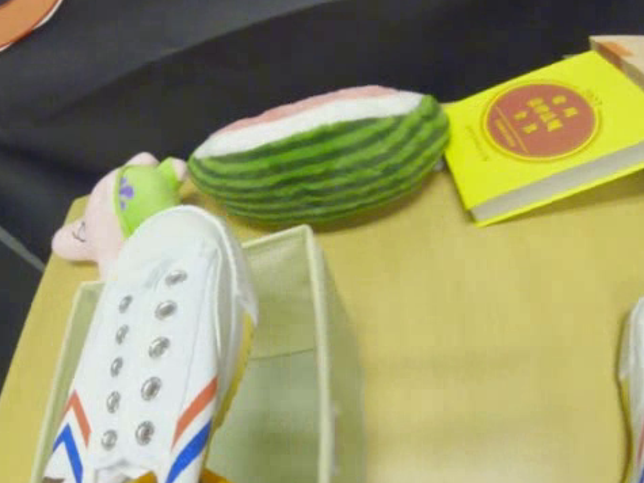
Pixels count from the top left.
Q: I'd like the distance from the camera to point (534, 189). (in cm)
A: ~40.0 centimeters
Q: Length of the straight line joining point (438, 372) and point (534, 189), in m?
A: ~0.223 meters
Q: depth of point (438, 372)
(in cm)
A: ~36.2 centimeters
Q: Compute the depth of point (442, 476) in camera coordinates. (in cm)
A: ~29.3 centimeters
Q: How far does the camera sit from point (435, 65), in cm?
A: ~57.1 centimeters
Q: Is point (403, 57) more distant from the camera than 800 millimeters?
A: no
